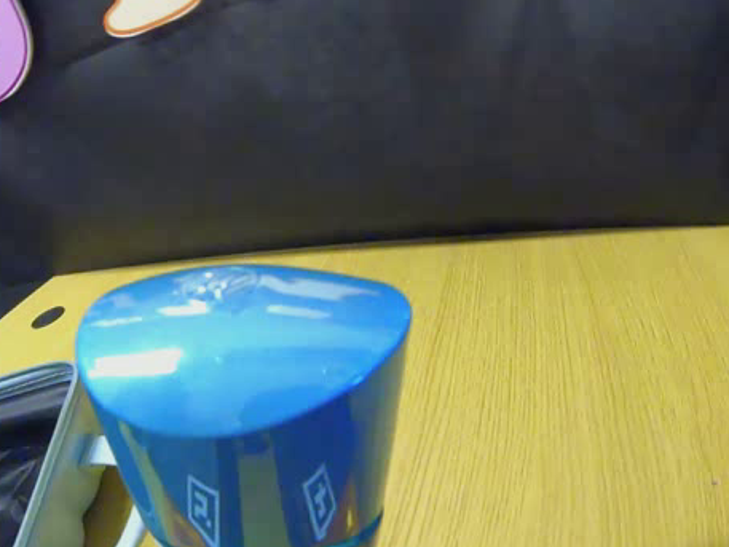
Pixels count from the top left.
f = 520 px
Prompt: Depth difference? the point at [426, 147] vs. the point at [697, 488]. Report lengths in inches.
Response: roughly 11.9 inches

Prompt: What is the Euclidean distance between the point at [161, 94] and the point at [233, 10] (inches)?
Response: roughly 5.8 inches

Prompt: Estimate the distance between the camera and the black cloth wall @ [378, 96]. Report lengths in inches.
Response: roughly 19.9 inches

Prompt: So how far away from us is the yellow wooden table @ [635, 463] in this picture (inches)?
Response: roughly 10.2 inches

